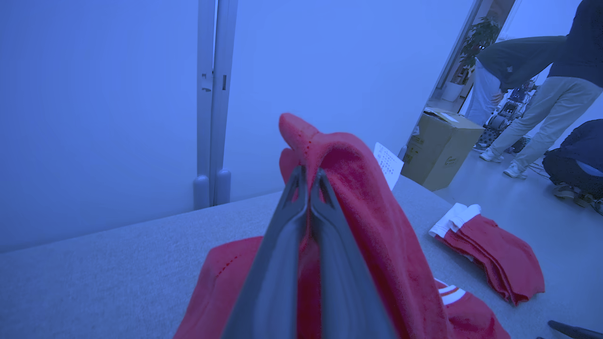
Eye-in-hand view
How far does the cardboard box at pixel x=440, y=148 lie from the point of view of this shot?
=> approximately 107.2 cm
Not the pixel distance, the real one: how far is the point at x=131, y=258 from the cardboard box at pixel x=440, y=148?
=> approximately 119.5 cm
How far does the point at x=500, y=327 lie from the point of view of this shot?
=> approximately 23.4 cm
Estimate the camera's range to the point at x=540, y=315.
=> approximately 29.3 cm
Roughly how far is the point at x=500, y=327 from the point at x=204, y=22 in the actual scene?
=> approximately 63.6 cm
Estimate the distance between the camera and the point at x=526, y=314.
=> approximately 28.8 cm
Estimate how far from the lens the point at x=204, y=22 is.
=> approximately 43.3 cm
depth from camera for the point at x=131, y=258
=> approximately 24.3 cm
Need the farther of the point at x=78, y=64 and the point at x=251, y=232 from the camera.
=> the point at x=78, y=64
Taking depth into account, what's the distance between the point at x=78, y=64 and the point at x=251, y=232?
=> approximately 39.4 cm
